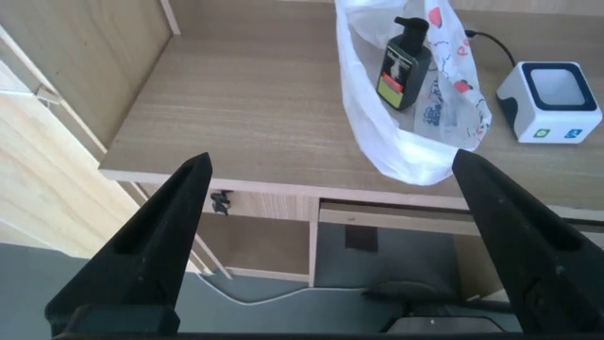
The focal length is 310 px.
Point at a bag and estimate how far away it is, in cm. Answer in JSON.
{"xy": [414, 142], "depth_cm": 34.4}
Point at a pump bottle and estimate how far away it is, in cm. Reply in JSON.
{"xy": [404, 65], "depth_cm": 43.3}
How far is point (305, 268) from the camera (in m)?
0.953
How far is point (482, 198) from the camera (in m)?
0.109
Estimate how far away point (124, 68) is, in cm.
49.6
